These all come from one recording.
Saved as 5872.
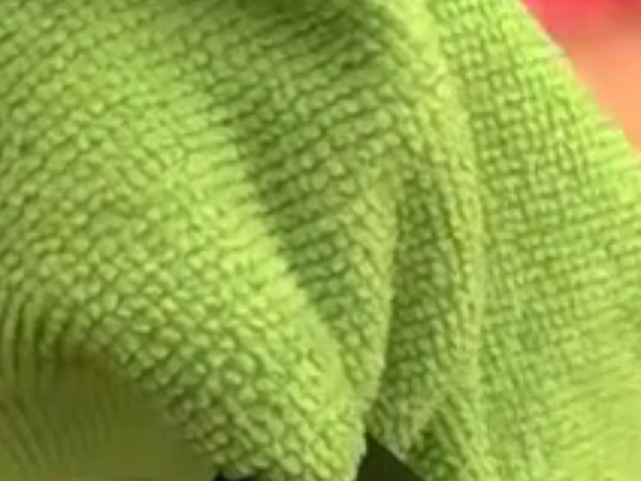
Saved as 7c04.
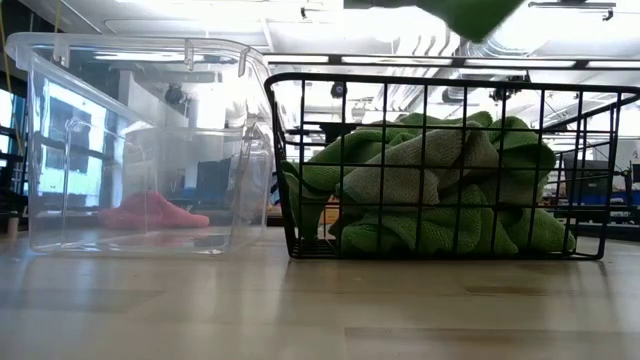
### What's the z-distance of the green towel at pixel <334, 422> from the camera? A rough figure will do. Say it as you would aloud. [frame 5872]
four inches

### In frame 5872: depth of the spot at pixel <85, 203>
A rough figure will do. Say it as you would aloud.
four inches

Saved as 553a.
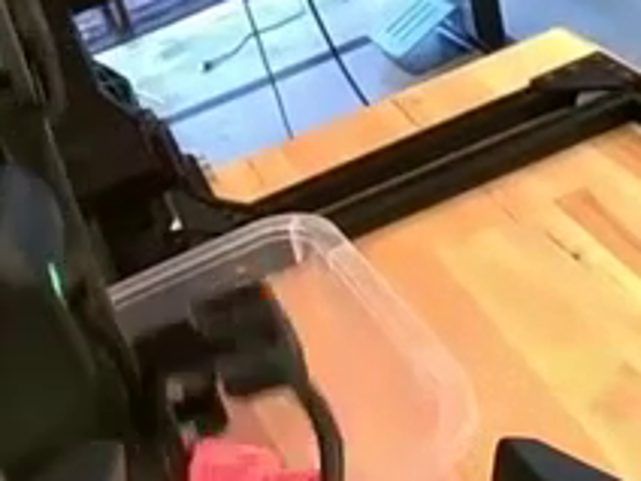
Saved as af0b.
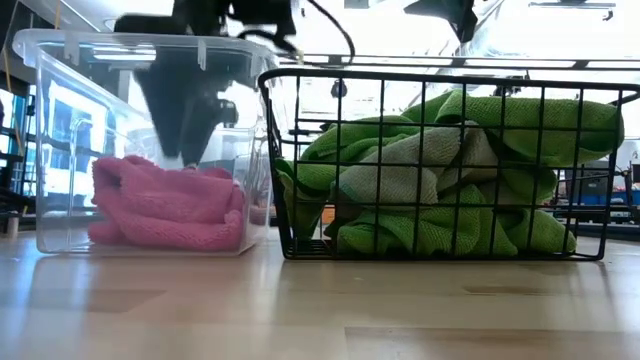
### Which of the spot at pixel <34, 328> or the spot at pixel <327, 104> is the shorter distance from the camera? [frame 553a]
the spot at pixel <34, 328>

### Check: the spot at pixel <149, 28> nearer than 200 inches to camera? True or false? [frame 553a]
true

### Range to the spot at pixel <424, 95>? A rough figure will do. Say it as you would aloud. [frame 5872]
four inches

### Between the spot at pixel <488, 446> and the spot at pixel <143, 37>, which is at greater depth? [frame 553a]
the spot at pixel <143, 37>

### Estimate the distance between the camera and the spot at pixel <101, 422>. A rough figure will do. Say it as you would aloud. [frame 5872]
four inches

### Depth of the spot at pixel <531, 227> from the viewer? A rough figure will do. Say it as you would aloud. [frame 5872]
five inches

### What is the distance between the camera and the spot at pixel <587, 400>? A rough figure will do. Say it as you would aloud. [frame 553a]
twenty-one inches

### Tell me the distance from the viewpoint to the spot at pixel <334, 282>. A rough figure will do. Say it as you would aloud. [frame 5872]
four inches

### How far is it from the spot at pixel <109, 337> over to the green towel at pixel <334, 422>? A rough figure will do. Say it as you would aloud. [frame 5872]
one inch

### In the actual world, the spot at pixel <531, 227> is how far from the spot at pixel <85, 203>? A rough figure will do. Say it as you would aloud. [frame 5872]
two inches

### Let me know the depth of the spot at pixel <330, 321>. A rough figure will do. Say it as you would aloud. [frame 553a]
twenty inches

